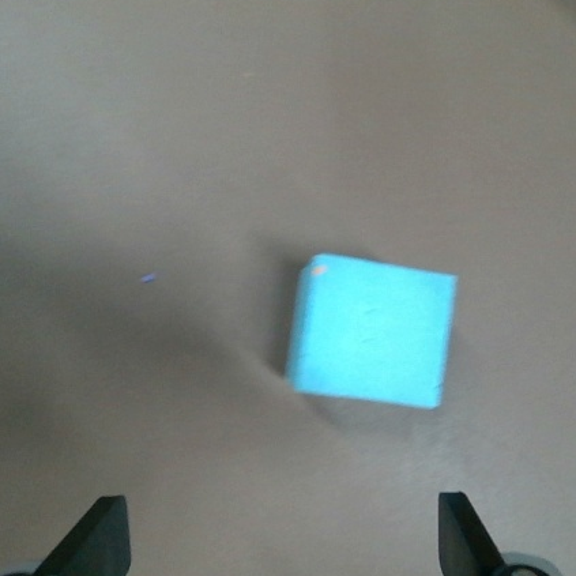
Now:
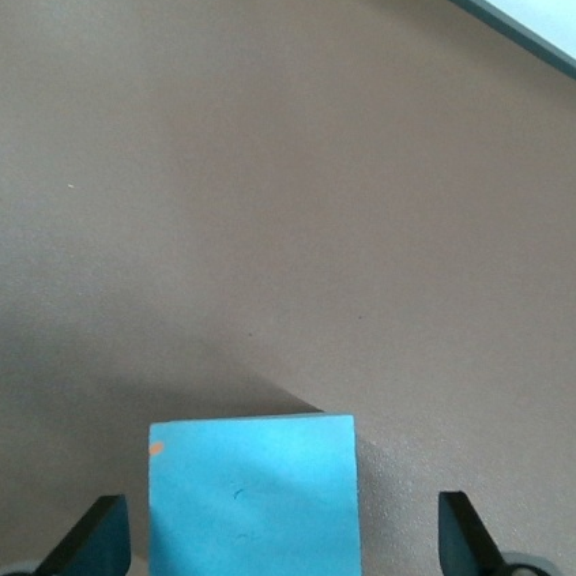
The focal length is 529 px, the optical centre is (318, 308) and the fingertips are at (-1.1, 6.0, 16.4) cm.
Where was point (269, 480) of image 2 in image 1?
[389, 308]
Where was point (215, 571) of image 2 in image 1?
[346, 357]
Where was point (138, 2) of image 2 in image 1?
out of view
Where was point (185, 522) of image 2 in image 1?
[331, 323]
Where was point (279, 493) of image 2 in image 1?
[395, 318]
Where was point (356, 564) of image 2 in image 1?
[436, 374]
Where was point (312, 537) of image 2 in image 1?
[412, 350]
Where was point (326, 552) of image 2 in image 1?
[418, 361]
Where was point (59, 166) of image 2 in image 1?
[239, 56]
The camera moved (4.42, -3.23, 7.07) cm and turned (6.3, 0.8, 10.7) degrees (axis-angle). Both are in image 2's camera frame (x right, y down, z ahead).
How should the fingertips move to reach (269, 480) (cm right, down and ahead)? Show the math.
Match in image 1: (389, 308)
Lens distortion: small
Corrected for the turn = (389, 308) rotated by (-6.3, -0.8, -10.7) degrees = (386, 353)
Shift in y = 353 − 480 = -127 px
Pixels from centre = 353 − 308 = 45 px
Depth = (focal length × move down − pixels from centre × move ahead) ÷ shift = (529 × (-3.23) − 45 × 7.07) ÷ (-127) = (-1708.67 − 318.15) ÷ (-127) = -2026.82 ÷ (-127) = 16.0 cm
Right of the camera = (x − centre x) × depth ÷ focal length = (269 − 318) × 16.0 ÷ 529 = -1.5 cm
Down from the camera = (y − centre y) × depth ÷ focal length = (480 − 308) × 16.0 ÷ 529 = 5.2 cm
From the fingertips = (right, down, depth) − fingertips = (-1.5, 5.2, 16.0) − (-1.1, 6.0, 16.4) = (-0.4, -0.8, -0.4) cm
Between the fingers? yes
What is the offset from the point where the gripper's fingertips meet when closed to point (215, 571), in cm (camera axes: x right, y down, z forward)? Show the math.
Match in image 1: (346, 357)
Lens distortion: small
Corrected for the turn = (346, 357) rotated by (-6.3, -0.8, -10.7) degrees = (353, 411)
Shift in y = 411 − 571 = -160 px
Pixels from centre = 411 − 308 = 103 px
Depth = (focal length × move down − pixels from centre × move ahead) ÷ shift = (529 × (-3.23) − 103 × 7.07) ÷ (-160) = (-1708.67 − 728.21) ÷ (-160) = -2436.88 ÷ (-160) = 15.2 cm
Right of the camera = (x − centre x) × depth ÷ focal length = (215 − 318) × 15.2 ÷ 529 = -3.0 cm
Down from the camera = (y − centre y) × depth ÷ focal length = (571 − 308) × 15.2 ÷ 529 = 7.6 cm
From the fingertips = (right, down, depth) − fingertips = (-3.0, 7.6, 15.2) − (-1.1, 6.0, 16.4) = (-1.9, 1.6, -1.2) cm
Between the fingers? maybe
